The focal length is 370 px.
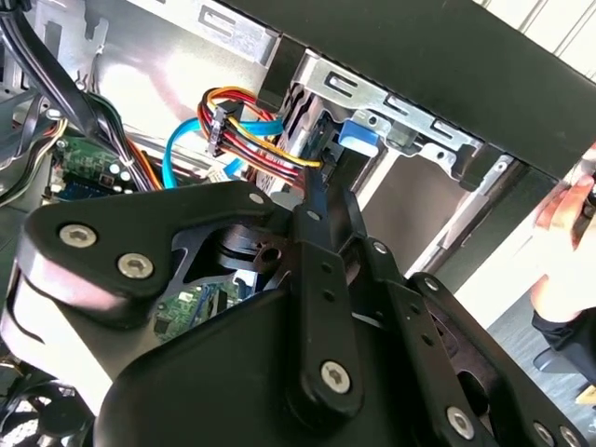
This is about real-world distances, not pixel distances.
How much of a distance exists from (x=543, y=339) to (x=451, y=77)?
2249 millimetres

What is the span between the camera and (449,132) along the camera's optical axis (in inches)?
5.78

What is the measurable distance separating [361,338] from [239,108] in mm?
114

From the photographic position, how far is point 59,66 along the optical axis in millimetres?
166

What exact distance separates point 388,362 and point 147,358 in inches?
1.99

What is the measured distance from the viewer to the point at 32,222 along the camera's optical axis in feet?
0.219

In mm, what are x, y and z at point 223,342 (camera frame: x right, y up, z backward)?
(-14, -22, -68)

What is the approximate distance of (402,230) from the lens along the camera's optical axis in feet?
0.788

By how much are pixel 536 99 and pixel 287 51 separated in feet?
0.310

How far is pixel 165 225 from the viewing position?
0.082 metres

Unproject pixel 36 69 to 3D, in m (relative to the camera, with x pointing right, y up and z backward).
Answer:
(-0.115, 0.067, -0.161)

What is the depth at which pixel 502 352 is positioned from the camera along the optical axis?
0.098 metres

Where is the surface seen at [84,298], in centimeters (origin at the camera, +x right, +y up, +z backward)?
(-3.8, -1.4, -6.5)

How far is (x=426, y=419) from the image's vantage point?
0.065 meters

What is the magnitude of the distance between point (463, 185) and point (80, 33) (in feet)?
0.746

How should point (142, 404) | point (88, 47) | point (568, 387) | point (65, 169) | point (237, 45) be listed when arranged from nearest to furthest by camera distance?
1. point (142, 404)
2. point (237, 45)
3. point (88, 47)
4. point (65, 169)
5. point (568, 387)

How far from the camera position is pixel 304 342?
67mm

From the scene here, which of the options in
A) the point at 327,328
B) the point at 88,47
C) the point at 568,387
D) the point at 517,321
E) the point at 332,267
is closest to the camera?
the point at 327,328

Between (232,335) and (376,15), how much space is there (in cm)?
10.8

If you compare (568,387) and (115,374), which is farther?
(568,387)

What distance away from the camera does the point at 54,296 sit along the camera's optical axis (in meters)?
0.066

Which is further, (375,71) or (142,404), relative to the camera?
(375,71)

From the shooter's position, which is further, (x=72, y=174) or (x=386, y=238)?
(x=72, y=174)
